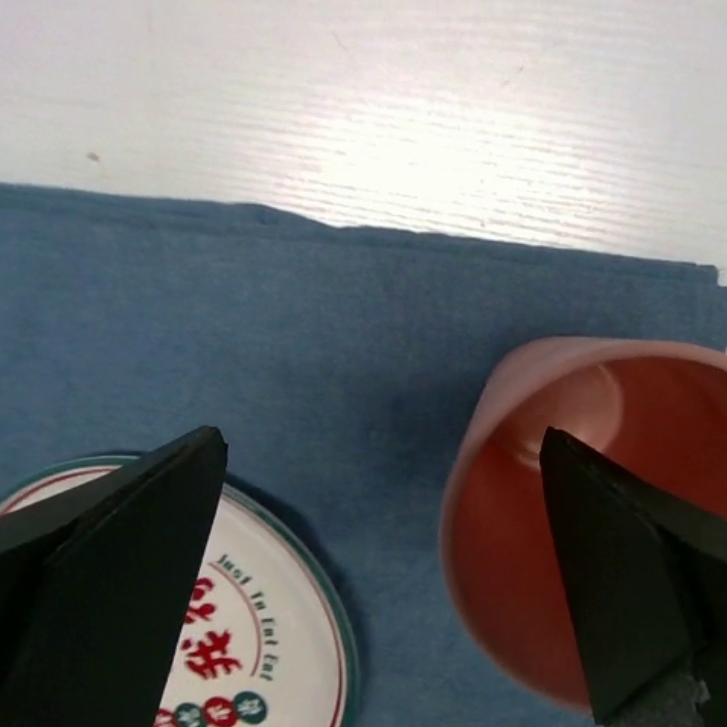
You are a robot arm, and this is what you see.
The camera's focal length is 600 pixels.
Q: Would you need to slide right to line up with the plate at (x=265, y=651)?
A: nope
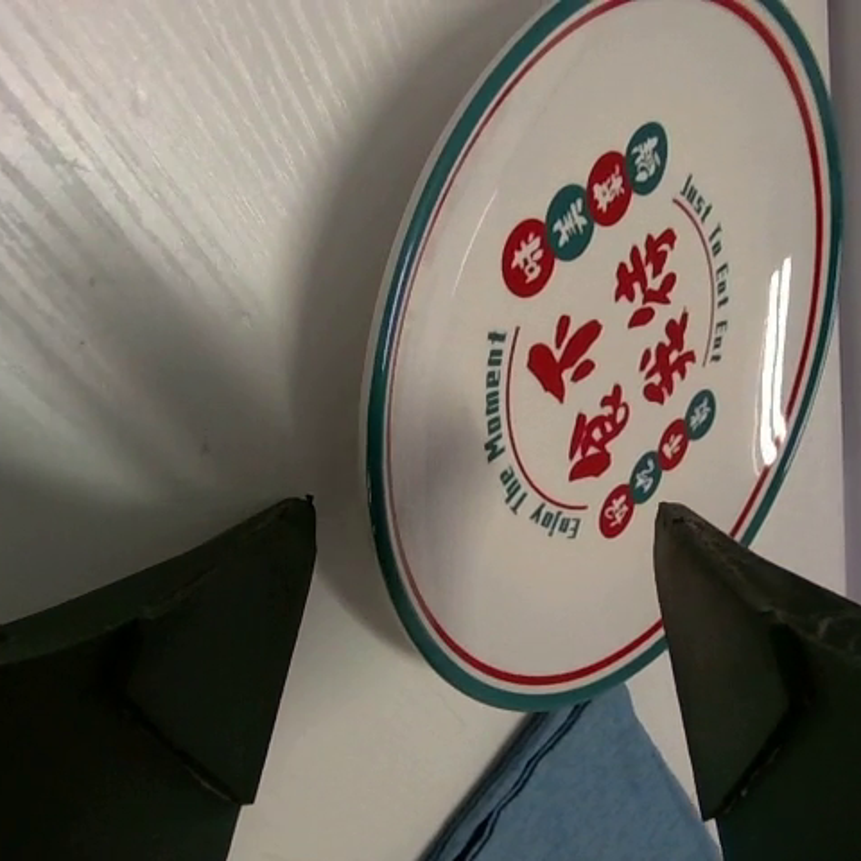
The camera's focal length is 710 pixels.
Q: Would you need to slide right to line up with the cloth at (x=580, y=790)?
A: yep
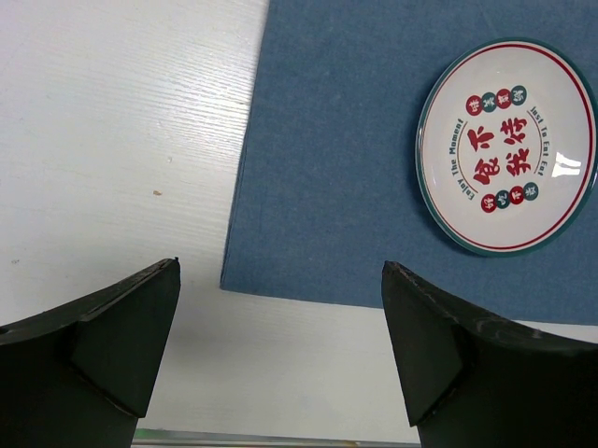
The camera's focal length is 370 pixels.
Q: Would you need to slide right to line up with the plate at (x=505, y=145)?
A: yep
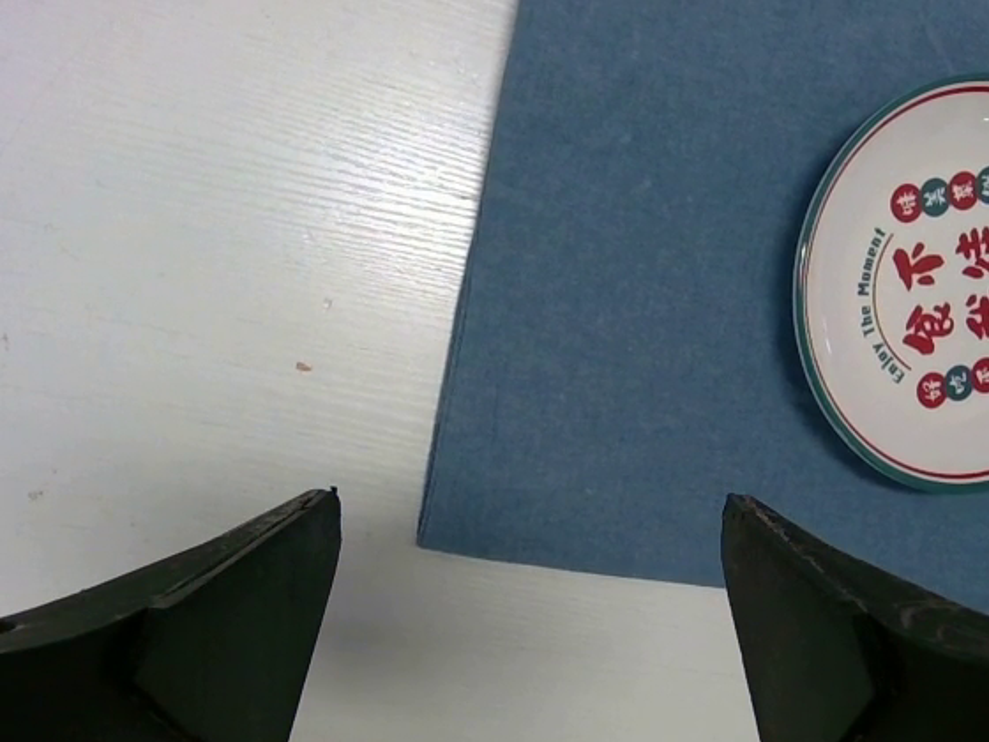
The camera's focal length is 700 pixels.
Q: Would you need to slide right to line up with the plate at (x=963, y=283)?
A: yep
